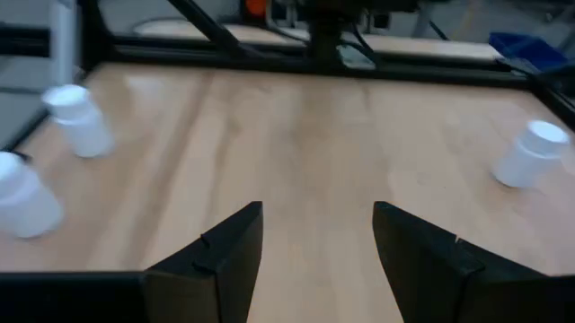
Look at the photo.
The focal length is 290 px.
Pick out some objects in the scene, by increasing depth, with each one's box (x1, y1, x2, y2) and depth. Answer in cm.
- white plastic bottle: [0, 152, 63, 238], 23.3 cm
- white plastic bottle: [42, 84, 114, 158], 28.0 cm
- white plastic bottle: [493, 120, 570, 188], 29.9 cm

